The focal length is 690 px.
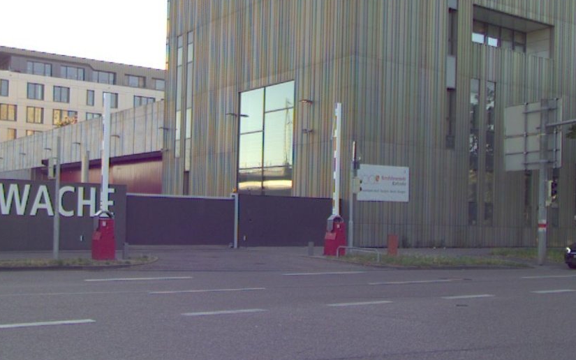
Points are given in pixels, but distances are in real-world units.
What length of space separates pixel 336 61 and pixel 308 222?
24.5ft

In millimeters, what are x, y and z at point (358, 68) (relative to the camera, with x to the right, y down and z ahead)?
(3148, -4990, 33030)

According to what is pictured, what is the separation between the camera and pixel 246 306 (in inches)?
434

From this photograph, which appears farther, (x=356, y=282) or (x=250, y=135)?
(x=250, y=135)

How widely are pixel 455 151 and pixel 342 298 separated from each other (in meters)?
26.0

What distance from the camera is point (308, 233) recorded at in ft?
104

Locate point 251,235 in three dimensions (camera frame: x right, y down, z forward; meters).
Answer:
(-1.59, 2.26, 29.44)

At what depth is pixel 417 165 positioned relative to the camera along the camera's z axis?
117 feet

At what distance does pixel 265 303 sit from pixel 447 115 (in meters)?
27.7

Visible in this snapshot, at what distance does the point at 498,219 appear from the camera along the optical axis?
39.6 meters

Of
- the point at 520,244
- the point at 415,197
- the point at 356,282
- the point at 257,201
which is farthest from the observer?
the point at 415,197

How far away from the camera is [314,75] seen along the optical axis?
3441 centimetres

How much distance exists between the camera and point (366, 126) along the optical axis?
33197 mm

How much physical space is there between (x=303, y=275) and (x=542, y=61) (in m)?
29.9

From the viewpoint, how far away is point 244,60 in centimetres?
3894

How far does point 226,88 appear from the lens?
40.2 m

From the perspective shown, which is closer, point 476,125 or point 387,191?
point 387,191

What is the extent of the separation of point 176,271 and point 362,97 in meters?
17.5

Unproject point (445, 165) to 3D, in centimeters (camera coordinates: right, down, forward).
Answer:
(784, -69, 3679)

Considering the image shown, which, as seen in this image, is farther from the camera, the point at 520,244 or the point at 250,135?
the point at 250,135

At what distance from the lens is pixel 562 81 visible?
4350 cm

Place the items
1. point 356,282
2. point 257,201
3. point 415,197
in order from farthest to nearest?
point 415,197 > point 257,201 > point 356,282

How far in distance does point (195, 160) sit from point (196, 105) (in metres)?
3.29
